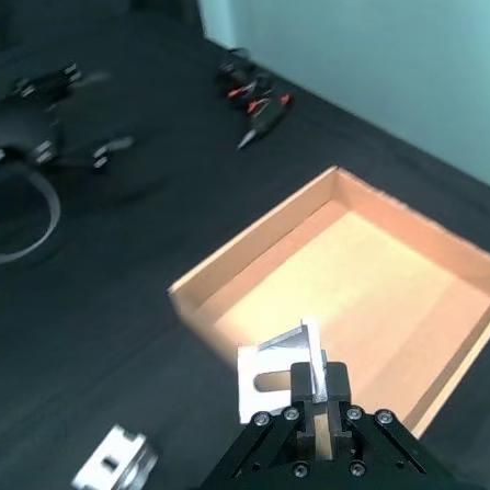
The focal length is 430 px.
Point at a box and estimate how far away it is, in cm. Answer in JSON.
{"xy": [409, 300], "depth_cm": 37.2}
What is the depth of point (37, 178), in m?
0.387
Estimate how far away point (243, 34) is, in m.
1.078
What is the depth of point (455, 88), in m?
0.733
